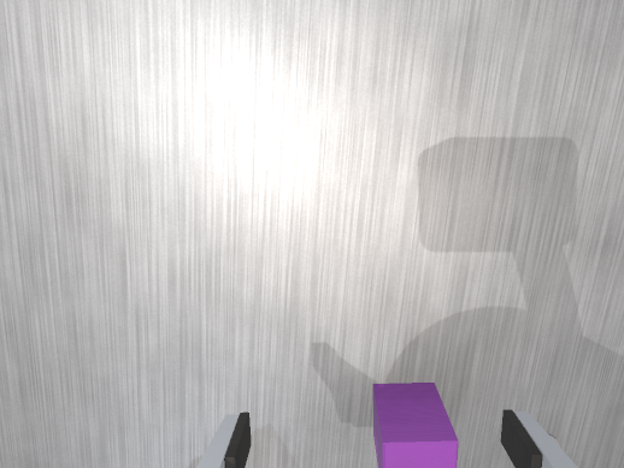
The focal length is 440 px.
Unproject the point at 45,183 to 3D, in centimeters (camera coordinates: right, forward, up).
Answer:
(-10.8, 18.4, 2.0)

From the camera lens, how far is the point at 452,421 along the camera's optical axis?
0.200 meters

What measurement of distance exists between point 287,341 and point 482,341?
0.286ft

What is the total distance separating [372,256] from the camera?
0.184 m

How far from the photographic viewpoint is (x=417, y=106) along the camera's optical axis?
0.170 m

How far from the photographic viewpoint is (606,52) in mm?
163

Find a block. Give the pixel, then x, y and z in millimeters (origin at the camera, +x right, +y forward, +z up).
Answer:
(413, 443), at (38, 157, -77)

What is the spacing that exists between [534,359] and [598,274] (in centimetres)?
4.6

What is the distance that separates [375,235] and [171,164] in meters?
0.088

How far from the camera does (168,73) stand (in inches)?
6.78

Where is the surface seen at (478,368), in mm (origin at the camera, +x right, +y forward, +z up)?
(76, 193, -61)

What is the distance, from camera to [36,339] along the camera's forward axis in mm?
200

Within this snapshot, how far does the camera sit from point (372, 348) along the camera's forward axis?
7.62 inches

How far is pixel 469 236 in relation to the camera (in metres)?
0.180
